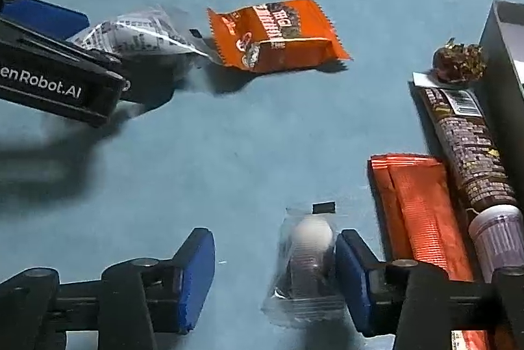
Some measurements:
If the image were flipped so that left becomes right, which side of the silver packet near (137,35) would the orange snack packet near (274,35) be on, right or left?
a) left
b) right
a) left

If I drag the flat orange sachet near (417,207) straight toward the silver packet near (137,35), which way does it move in the image, right or left?
a) right
b) left
b) left

